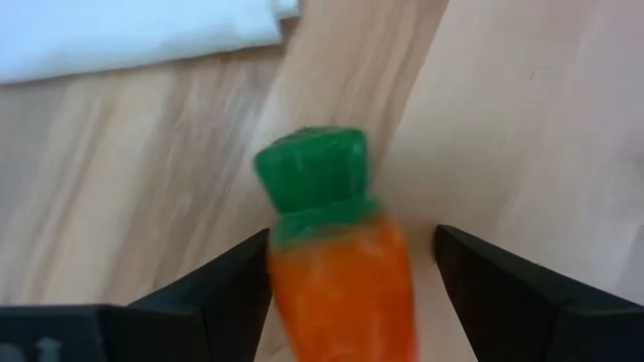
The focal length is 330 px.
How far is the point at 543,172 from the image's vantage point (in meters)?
0.112

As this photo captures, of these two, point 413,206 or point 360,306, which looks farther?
point 413,206

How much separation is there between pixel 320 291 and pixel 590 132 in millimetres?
106

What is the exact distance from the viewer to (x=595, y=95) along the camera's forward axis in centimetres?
10.9

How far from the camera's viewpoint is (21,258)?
0.409 feet

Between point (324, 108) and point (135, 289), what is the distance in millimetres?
98

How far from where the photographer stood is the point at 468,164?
4.45 inches

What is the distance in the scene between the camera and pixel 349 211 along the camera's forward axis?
8.6 cm

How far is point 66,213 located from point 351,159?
113mm

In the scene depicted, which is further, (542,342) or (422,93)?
(422,93)

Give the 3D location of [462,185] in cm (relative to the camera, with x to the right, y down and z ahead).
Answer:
(4.8, 0.0, 11.4)

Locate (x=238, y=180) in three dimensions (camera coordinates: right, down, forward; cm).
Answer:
(-3.1, -0.1, 11.8)

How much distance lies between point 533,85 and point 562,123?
16 mm

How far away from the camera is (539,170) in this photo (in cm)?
11.2

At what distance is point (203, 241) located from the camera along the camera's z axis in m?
0.120

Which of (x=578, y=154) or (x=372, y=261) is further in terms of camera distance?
(x=578, y=154)

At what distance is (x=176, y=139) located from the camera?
0.387 feet
